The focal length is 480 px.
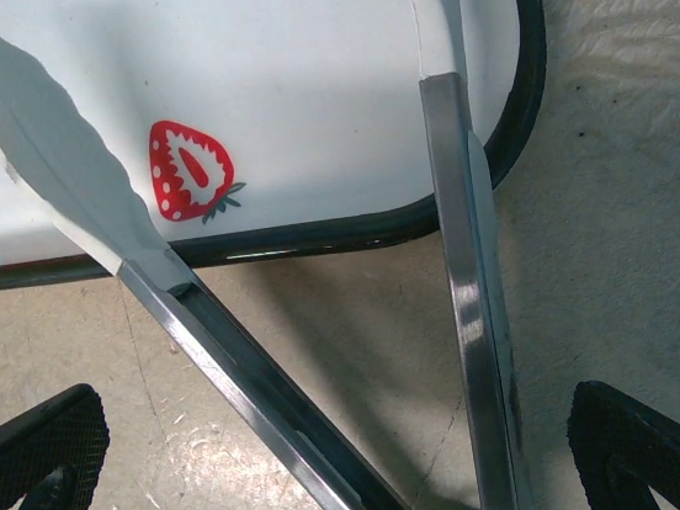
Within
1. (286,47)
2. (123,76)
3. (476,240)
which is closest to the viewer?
(476,240)

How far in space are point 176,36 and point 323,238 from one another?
92 mm

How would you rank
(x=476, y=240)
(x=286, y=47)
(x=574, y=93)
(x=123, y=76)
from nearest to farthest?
(x=476, y=240) < (x=574, y=93) < (x=286, y=47) < (x=123, y=76)

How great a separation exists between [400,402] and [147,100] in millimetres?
128

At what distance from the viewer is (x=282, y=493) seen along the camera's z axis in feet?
0.47

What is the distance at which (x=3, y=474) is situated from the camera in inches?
2.69

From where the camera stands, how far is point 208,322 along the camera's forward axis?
0.395ft

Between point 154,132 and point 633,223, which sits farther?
point 154,132

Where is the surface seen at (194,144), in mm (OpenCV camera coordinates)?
(-47, -36, 155)

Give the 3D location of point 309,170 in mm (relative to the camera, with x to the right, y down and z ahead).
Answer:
(-9, -25, 141)

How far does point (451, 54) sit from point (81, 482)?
0.11m

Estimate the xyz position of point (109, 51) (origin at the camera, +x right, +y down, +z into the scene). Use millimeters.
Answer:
(-83, -73, 168)

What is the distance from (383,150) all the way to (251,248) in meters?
0.04

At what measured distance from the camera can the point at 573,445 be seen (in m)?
0.10

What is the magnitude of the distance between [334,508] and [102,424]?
0.05m

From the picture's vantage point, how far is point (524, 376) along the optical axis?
0.406 ft

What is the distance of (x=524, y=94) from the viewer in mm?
110

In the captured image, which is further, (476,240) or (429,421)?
(429,421)

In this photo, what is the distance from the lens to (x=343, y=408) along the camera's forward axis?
139 millimetres

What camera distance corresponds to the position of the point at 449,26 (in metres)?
0.10

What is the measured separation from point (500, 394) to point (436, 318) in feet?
0.12

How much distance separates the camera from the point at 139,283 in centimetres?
12.1
